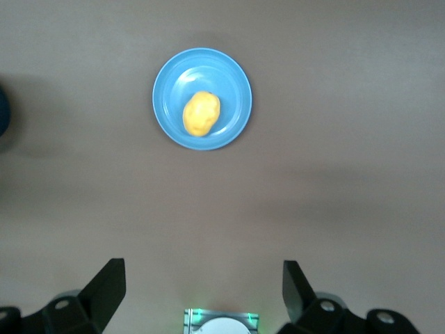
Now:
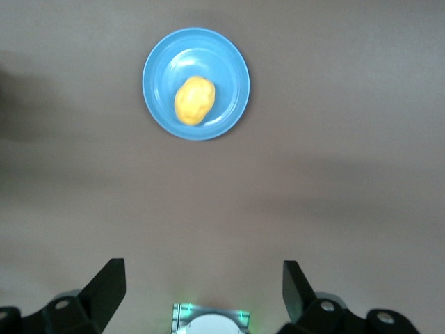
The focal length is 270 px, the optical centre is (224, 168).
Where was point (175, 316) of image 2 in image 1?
[186, 322]
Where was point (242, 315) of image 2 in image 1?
[251, 318]
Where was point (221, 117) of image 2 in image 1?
[226, 127]
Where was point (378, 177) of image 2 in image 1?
[374, 179]
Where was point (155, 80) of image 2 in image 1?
[164, 96]
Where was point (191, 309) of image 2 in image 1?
[201, 314]
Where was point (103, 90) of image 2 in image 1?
[115, 106]
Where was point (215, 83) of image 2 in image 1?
[220, 97]
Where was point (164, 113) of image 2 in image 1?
[173, 125]
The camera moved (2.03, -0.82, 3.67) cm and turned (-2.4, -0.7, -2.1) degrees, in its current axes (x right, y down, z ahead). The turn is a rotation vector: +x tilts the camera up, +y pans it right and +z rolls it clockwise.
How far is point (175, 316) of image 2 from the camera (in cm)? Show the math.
Same point in image 1: (186, 322)
Lens distortion: small
With the camera's turn undone = (186, 322) rotated by (2.4, 0.7, 2.1) degrees = (185, 306)
Disparity in x = 185 - 175 = 10 px
Pixels from centre = 185 - 224 = -39 px
Depth = (focal length * move right - pixels from centre * move ahead) / disparity = (270 * 2.03 - (-39) * 3.67) / 10 = (548.1 - (-143.13)) / 10 = 691.23 / 10 = 69.1 cm
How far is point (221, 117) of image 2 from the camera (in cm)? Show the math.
Same point in image 1: (226, 127)
Lens distortion: small
With the camera's turn undone = (226, 127) rotated by (2.4, 0.7, 2.1) degrees = (231, 116)
Disparity in x = 231 - 221 = 10 px
Pixels from centre = 231 - 224 = 7 px
Depth = (focal length * move right - pixels from centre * move ahead) / disparity = (270 * 2.03 - 7 * 3.67) / 10 = (548.1 - 25.69) / 10 = 522.41 / 10 = 52.2 cm
